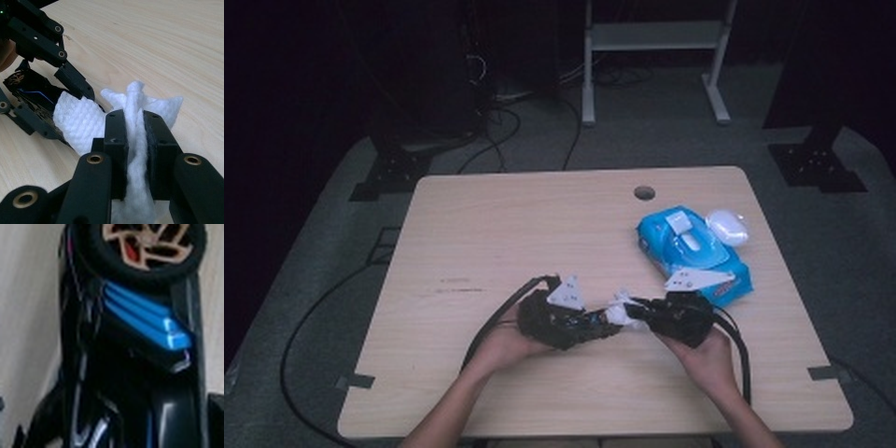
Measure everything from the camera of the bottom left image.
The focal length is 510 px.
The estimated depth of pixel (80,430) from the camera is 8.2 centimeters.
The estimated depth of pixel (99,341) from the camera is 8.9 centimeters.
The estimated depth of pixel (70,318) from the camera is 9.2 centimeters.
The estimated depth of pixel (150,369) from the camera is 8.6 centimeters.
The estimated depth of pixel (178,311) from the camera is 9.0 centimeters.
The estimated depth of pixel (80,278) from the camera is 9.4 centimeters.
